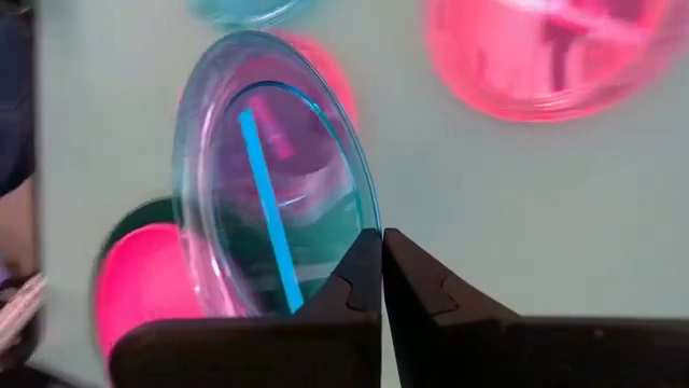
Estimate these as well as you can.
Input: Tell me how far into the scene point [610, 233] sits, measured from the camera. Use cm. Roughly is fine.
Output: 24cm
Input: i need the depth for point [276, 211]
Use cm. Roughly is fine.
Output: 14cm
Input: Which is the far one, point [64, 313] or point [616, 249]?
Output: Point [64, 313]
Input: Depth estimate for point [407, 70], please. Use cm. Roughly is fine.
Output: 27cm
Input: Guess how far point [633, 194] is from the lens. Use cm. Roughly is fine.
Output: 24cm
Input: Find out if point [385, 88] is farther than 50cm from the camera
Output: No
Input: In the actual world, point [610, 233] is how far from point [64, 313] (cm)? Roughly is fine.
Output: 56cm
